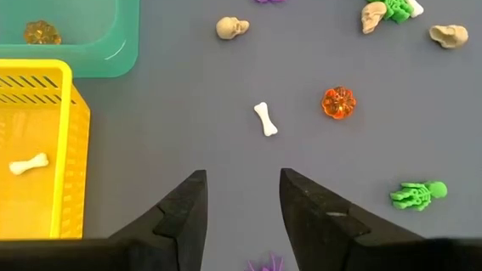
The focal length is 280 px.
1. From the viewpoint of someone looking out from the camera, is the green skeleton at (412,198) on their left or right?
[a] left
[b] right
[b] right
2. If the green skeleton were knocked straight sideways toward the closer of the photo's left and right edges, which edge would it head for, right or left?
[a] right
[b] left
[a] right
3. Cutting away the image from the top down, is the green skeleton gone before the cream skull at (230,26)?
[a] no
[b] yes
[a] no
